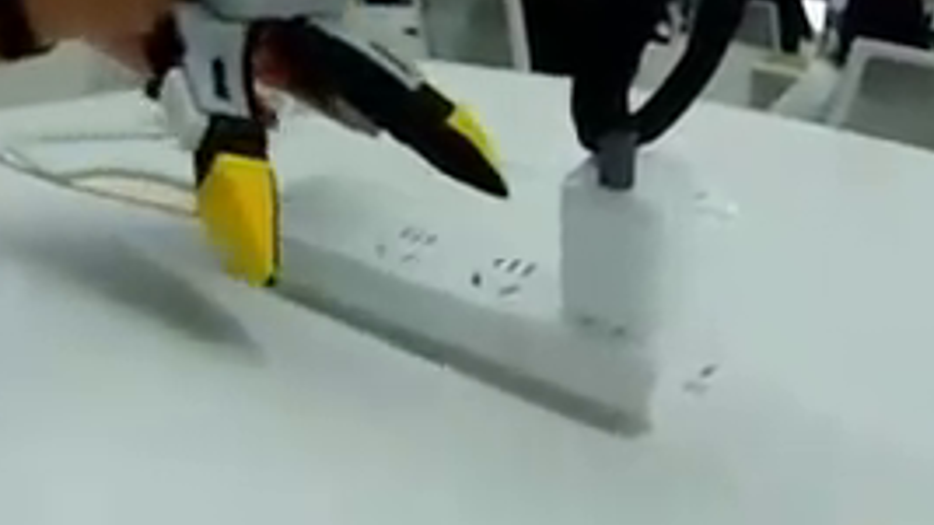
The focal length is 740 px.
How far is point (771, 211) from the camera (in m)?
0.477
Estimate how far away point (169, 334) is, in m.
0.290
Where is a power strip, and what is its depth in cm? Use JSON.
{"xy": [470, 302], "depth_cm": 25.6}
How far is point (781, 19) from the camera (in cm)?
422.1
